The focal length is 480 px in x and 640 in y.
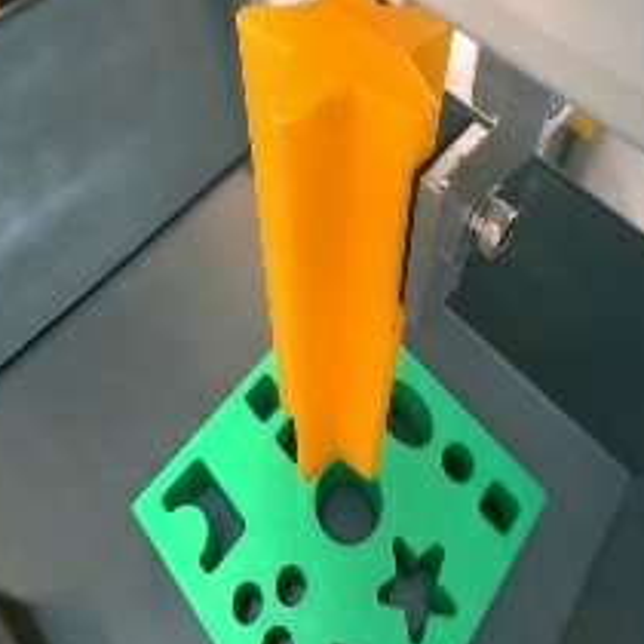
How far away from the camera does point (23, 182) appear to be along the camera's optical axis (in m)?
0.49

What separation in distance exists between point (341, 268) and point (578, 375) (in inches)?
14.06

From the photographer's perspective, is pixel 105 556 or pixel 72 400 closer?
pixel 105 556

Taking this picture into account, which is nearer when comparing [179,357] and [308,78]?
[308,78]

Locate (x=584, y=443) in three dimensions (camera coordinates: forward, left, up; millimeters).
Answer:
(438, -245, -85)

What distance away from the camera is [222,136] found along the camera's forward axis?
1.936 ft

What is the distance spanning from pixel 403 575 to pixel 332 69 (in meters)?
0.34

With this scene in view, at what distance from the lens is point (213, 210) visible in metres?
0.57

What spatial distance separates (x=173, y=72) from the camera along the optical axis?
0.56 m

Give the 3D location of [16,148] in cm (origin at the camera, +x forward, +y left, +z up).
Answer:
(48.4, 30.6, 13.1)

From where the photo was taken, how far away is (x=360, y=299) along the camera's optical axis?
0.526 ft

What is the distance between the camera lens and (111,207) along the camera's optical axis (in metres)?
0.53

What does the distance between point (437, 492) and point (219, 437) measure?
0.583 feet

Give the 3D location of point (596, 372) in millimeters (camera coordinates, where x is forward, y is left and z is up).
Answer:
(412, -242, -34)

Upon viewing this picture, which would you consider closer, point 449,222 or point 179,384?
point 449,222

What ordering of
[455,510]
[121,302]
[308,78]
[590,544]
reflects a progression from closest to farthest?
1. [308,78]
2. [455,510]
3. [590,544]
4. [121,302]

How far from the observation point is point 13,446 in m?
0.45

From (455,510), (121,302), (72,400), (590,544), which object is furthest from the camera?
(121,302)

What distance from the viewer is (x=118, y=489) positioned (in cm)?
43.0

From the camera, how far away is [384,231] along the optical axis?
0.14 metres

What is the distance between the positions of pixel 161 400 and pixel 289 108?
393mm

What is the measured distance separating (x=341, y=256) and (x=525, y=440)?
1.169 ft
